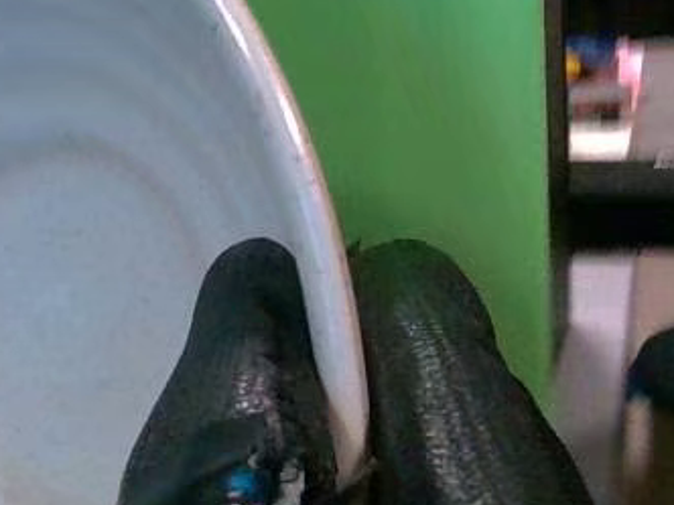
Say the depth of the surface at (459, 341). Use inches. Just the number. 3
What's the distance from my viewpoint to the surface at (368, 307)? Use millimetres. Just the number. 77
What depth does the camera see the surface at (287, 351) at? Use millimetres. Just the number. 69
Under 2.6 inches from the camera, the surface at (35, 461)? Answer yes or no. no
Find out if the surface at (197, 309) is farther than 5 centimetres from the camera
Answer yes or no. yes
